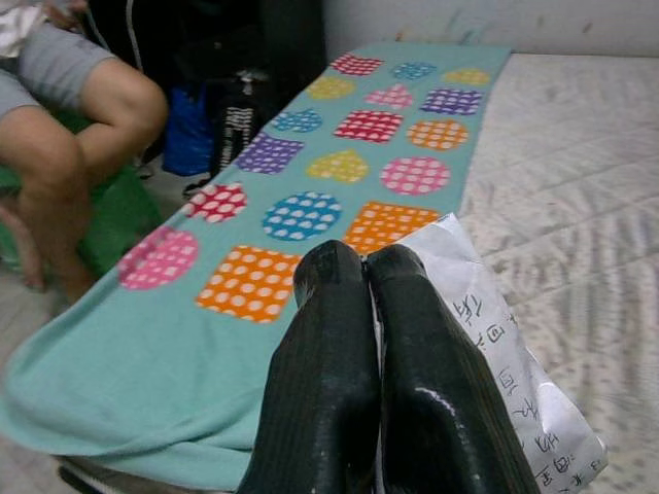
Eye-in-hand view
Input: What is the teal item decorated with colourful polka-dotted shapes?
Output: It is a piece of fabric, like a towel or blanket, spread out flat.
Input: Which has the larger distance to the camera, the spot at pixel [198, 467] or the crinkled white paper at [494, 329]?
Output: the spot at pixel [198, 467]
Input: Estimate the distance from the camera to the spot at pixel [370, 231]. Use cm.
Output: 67.5 cm
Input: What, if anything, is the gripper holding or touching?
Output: The gripper appears to be touching a crinkled white sheet of paper with handwriting on it.
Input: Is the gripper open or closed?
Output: The gripper is closed, or very nearly so, with its two black fingers side by side.
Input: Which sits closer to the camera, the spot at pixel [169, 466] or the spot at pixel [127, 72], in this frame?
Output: the spot at pixel [169, 466]
